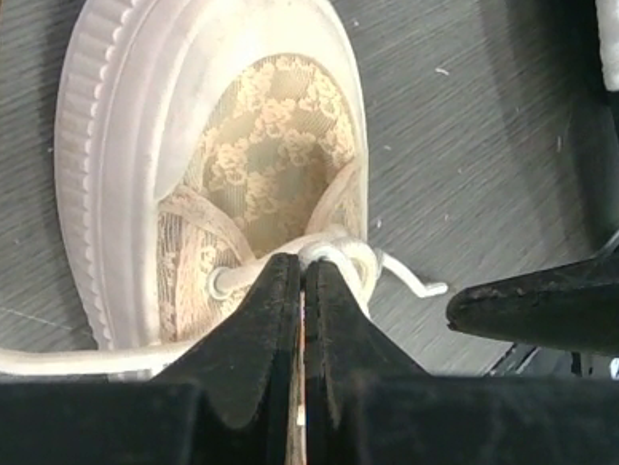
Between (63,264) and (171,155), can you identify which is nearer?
(171,155)

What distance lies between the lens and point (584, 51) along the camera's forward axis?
0.402m

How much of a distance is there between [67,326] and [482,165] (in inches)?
8.69

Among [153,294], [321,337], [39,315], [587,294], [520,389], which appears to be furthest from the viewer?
[39,315]

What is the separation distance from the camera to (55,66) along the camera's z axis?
0.192m

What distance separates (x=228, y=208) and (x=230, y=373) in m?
0.124

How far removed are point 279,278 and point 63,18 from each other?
114 mm

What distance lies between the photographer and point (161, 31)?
0.541 ft

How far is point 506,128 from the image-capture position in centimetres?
35.8

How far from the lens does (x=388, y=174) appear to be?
0.301 metres

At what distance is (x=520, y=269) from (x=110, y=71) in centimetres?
29.0

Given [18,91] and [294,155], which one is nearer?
[18,91]

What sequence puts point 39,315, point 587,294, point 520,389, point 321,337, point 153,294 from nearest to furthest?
1. point 520,389
2. point 321,337
3. point 587,294
4. point 153,294
5. point 39,315

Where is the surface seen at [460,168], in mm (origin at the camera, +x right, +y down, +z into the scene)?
(74, -31, 336)

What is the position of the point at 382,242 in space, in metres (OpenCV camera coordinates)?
(0.032, 0.004, 0.306)

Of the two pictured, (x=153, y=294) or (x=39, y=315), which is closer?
(x=153, y=294)

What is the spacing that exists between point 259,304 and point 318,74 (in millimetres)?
100

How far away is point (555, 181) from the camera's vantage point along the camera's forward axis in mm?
406

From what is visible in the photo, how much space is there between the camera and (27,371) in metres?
0.193

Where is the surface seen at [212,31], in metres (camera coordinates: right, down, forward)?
(-0.024, -0.049, 0.166)

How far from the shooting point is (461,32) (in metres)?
0.317

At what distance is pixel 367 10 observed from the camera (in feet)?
0.891

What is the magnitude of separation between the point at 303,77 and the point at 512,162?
8.27 inches
